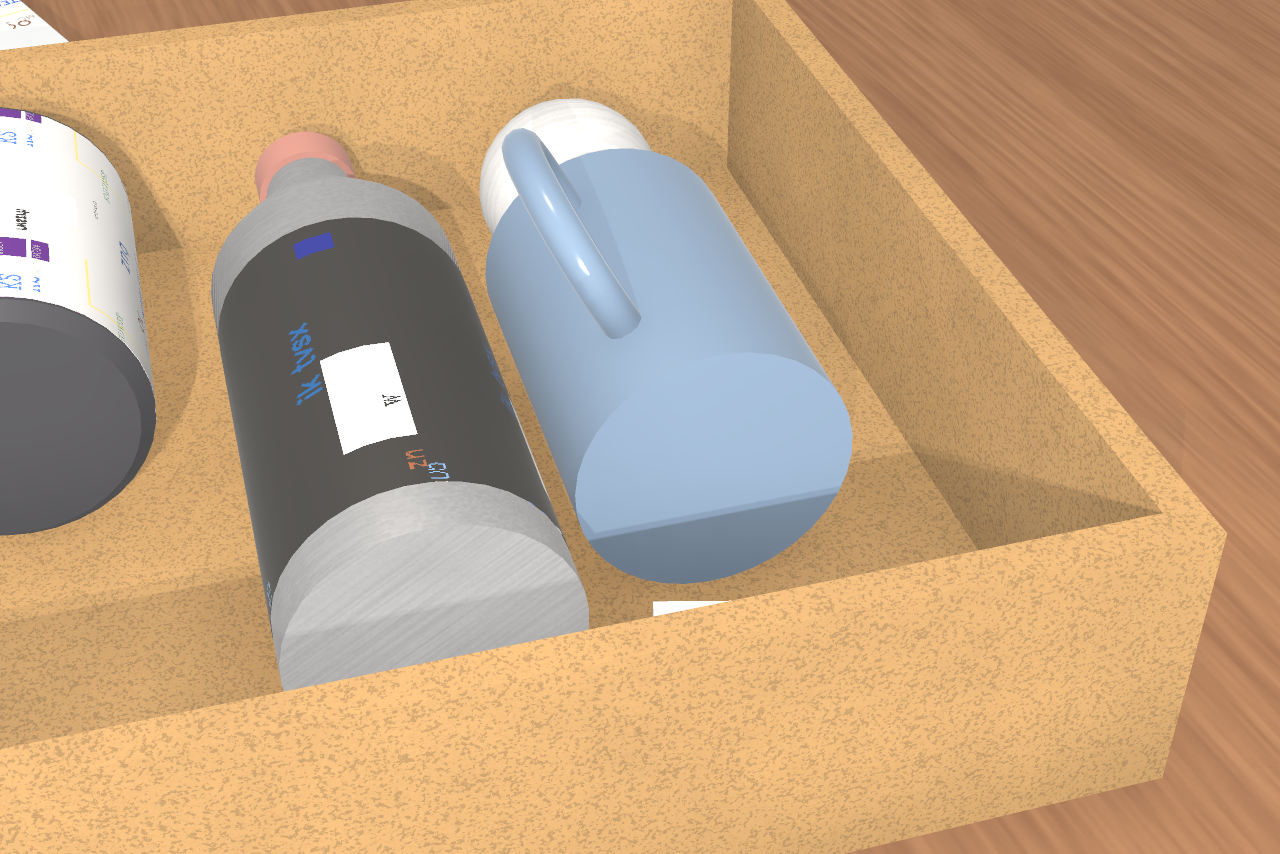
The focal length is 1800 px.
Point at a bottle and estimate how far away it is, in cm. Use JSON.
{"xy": [377, 433], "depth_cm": 40.1}
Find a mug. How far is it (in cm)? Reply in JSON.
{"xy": [660, 365], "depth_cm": 42.1}
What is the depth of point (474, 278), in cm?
57.6
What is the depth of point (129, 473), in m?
0.472
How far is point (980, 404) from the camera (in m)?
0.455
